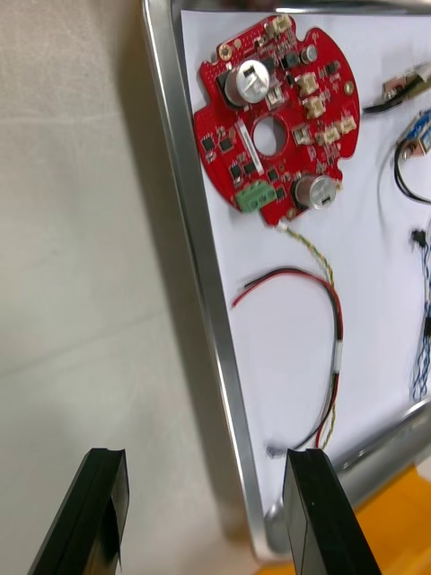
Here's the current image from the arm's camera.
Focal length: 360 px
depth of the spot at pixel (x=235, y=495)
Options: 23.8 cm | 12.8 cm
23.8 cm
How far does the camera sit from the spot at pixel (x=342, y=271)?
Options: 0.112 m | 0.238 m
0.238 m
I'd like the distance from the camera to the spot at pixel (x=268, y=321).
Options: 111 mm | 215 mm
215 mm
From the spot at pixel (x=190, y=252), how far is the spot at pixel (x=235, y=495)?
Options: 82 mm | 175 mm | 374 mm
175 mm
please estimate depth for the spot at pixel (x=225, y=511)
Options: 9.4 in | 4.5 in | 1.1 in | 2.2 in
9.4 in
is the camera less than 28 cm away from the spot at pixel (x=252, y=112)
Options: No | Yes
Yes
